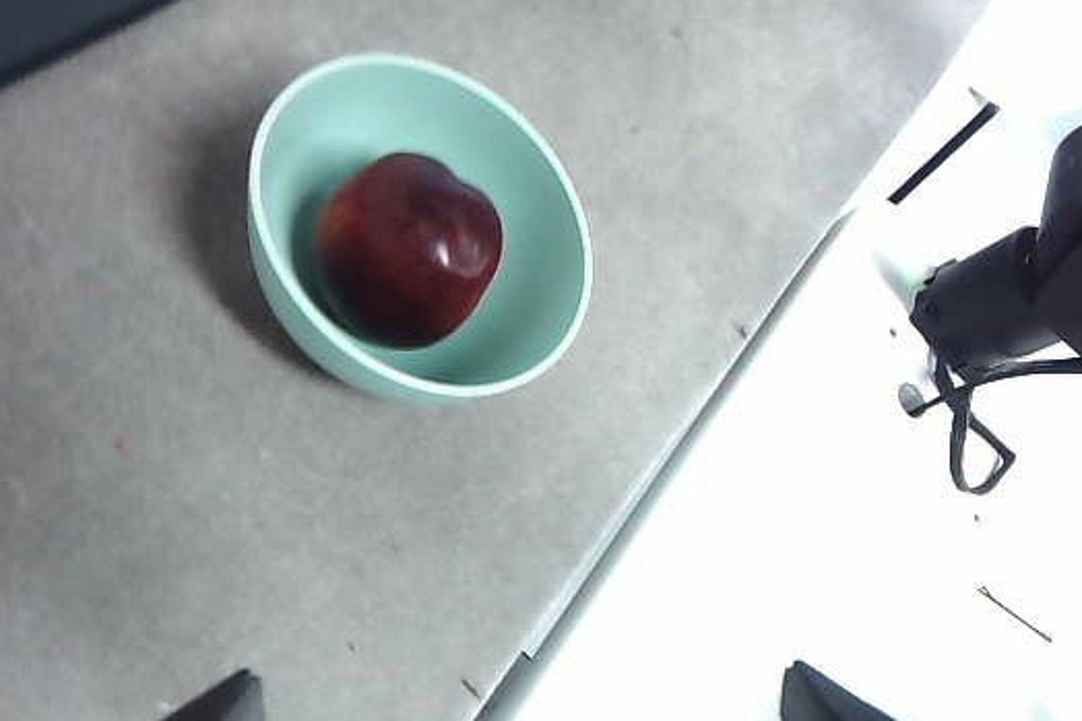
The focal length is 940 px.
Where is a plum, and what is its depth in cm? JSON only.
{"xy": [407, 246], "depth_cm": 29.8}
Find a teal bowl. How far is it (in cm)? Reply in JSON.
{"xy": [539, 321], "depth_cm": 34.0}
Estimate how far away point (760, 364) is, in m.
0.44
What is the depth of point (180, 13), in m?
0.34
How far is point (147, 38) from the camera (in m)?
0.34
